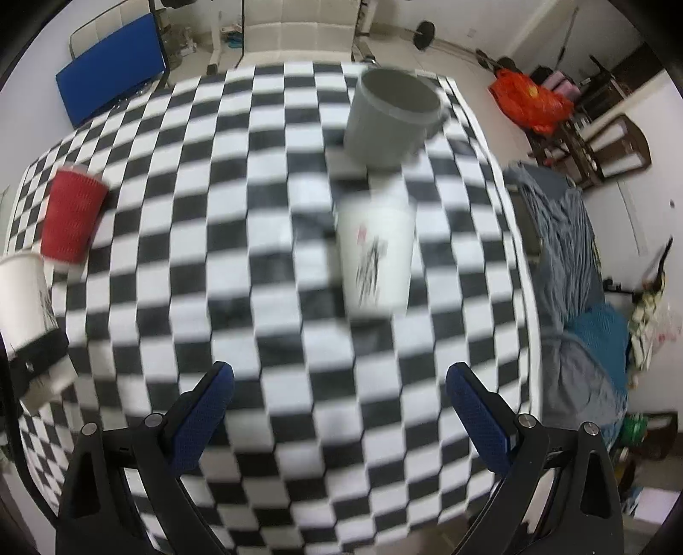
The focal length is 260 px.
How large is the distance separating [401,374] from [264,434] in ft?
0.48

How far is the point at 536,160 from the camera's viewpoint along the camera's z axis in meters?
1.38

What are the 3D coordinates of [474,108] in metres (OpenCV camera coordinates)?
(0.920, -1.240, 1.320)

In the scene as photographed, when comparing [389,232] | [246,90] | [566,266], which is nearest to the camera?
[389,232]

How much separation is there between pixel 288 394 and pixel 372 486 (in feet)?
0.46

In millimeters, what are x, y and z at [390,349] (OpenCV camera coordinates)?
(49, 59, 252)

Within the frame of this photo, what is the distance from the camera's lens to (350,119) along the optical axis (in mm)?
232

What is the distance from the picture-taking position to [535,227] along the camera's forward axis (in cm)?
89.6

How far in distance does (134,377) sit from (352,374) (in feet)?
0.75

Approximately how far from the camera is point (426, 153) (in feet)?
0.97

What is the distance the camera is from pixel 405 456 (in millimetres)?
237

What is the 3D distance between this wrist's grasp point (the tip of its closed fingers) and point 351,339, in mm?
118

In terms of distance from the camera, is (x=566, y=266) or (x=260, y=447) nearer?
(x=260, y=447)

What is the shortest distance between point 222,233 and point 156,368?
152 mm

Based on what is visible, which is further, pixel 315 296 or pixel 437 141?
pixel 437 141

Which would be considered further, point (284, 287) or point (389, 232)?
point (284, 287)

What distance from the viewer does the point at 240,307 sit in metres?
0.23

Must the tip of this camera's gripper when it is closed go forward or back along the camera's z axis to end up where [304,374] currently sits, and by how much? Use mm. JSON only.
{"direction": "forward", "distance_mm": 105}

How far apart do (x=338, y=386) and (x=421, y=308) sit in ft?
0.38

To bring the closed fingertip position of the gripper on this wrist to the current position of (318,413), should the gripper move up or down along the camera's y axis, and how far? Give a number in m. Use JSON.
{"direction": "down", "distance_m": 0.081}

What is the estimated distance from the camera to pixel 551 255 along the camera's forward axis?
83.5 centimetres

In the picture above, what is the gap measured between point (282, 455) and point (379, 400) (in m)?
0.11

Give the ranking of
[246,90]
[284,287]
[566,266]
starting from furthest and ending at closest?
[566,266] → [246,90] → [284,287]

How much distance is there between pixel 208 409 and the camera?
8.6 centimetres

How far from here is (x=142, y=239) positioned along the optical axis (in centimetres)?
22.1

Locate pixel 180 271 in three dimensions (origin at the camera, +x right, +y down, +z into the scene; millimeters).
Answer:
(-158, -18, 226)

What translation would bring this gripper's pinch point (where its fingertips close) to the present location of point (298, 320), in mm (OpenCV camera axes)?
(-40, -7, 111)
